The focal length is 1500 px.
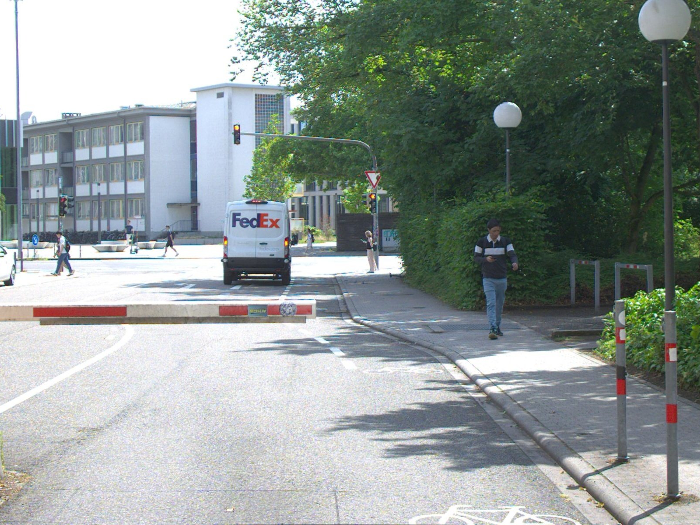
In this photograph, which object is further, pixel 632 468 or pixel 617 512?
pixel 632 468

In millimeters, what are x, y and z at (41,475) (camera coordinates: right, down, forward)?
(-1947, 1334, 9426)

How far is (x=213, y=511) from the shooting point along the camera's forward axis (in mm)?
8363

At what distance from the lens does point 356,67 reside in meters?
44.6

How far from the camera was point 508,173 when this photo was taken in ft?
112

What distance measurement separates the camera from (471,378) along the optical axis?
636 inches

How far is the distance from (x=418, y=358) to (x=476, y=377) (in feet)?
8.06

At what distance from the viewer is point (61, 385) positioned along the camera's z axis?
1513cm

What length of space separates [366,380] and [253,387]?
1445mm

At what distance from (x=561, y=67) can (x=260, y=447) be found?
15.9 m

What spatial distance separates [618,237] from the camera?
116ft

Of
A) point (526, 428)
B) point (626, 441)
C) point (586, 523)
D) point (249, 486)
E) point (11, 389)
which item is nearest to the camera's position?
point (586, 523)

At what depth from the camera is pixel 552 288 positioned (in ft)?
92.6

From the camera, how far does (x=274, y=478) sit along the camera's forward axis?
9425mm

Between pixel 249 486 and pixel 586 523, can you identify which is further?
pixel 249 486

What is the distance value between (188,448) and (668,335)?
568 cm

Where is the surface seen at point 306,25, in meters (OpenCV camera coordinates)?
(-1.46, -7.85, 49.88)

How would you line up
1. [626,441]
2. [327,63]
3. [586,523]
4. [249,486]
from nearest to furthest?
[586,523]
[249,486]
[626,441]
[327,63]

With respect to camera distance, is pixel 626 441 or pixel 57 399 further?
pixel 57 399

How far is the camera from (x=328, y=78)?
46135mm

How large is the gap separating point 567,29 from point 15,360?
12.2 metres

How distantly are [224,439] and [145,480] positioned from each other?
1.96 metres

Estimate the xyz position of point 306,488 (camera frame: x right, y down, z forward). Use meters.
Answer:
(-0.26, 1.36, 9.03)
